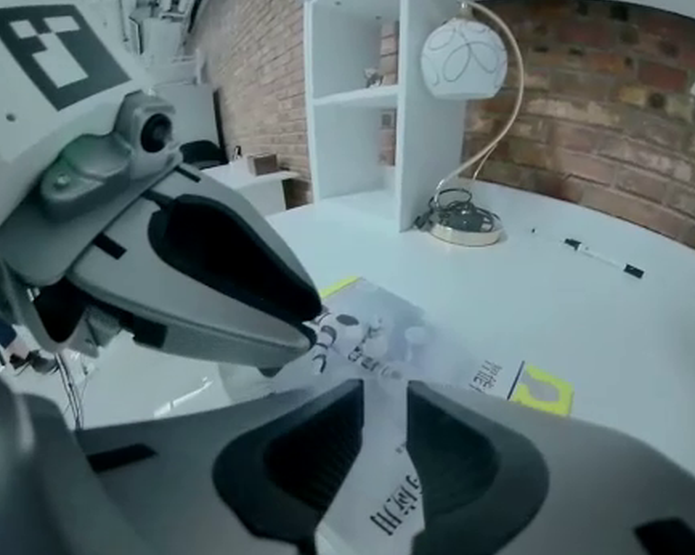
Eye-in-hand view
- Identify the one closer to the camera: the spot at pixel (325, 92) or the spot at pixel (331, 239).
- the spot at pixel (331, 239)
- From this vantage point, how far off is the spot at pixel (593, 98), in mm? No need to be exact.
- about 255 millimeters
- How far is the spot at pixel (358, 170) from where the picture was taken, in mm? No need to be exact.
- about 664 millimeters
- Say how far the spot at pixel (325, 92) is from the spot at pixel (493, 324). In mm, please. No need to be exact.
- about 625 millimeters
- I'm trying to figure out if the spot at pixel (474, 124) or the spot at pixel (493, 324) is closer to the camera. Which?
- the spot at pixel (493, 324)
- Tell me the distance from the viewpoint to the spot at pixel (421, 350). In mm, please. No need to be exact.
- about 194 millimeters
- How far is the spot at pixel (593, 98) to the spot at pixel (358, 170), in mm? No need to be exact.
- about 605 millimeters
